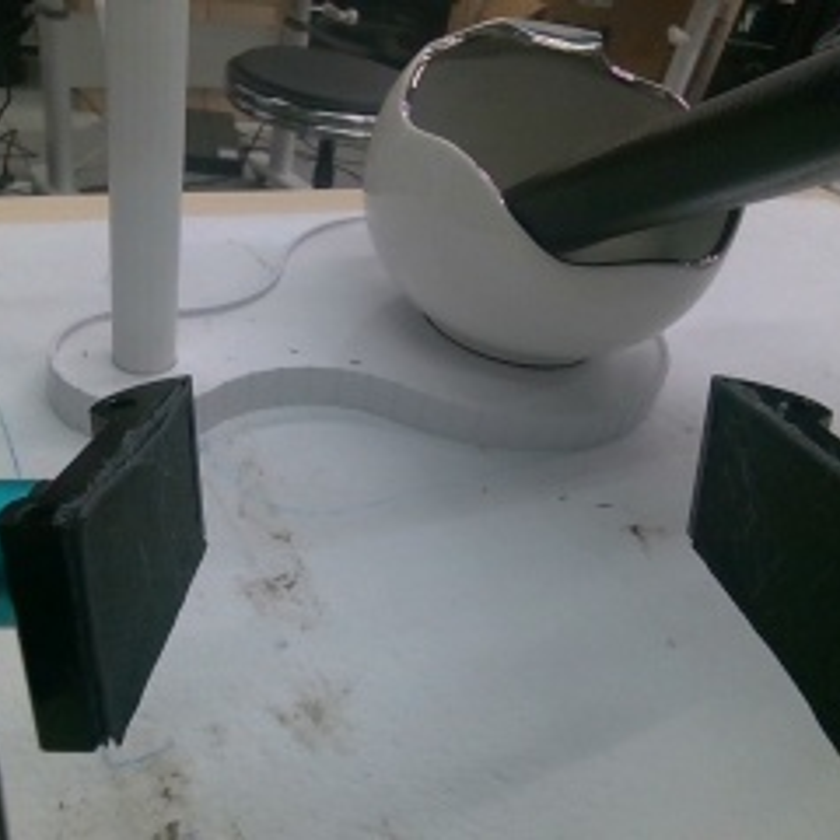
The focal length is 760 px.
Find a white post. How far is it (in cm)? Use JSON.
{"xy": [148, 155], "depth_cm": 20.6}
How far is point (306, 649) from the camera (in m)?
0.187
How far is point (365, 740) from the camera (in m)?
0.171
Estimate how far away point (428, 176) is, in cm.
24.3
